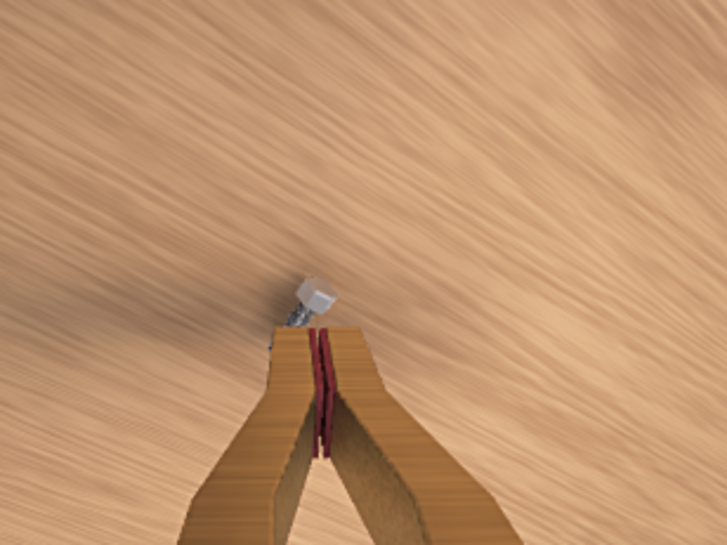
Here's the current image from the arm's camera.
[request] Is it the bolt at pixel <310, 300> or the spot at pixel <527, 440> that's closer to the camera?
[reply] the bolt at pixel <310, 300>
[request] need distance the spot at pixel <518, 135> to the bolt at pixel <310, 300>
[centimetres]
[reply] 7 centimetres
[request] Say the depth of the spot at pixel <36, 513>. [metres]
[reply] 0.18 metres
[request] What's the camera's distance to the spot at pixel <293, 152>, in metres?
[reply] 0.13 metres
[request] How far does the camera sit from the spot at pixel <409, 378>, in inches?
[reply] 7 inches
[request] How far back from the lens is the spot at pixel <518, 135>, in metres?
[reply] 0.14 metres
